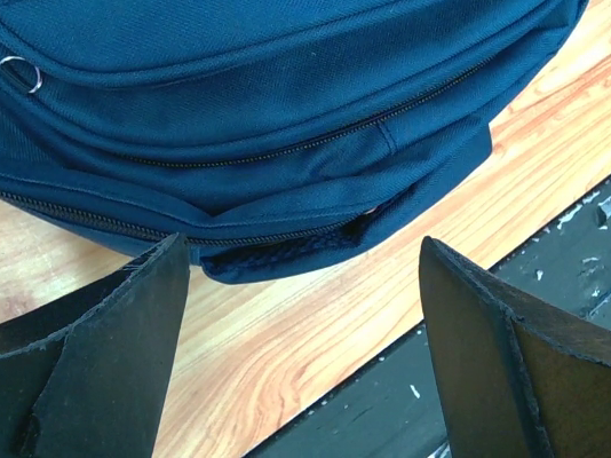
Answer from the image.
### How far is the zip at (418, 100) from where the picture was taken in millimeters? Number only.
191

### Would you say the bag at (222, 77) is left or right of the gripper?
left

### How far away along the pointing direction is the bag at (222, 77) from the gripper fingertips in millimeters? Number only.
46

### Does reaching the zip at (418, 100) mean moving the hand left or right?
right

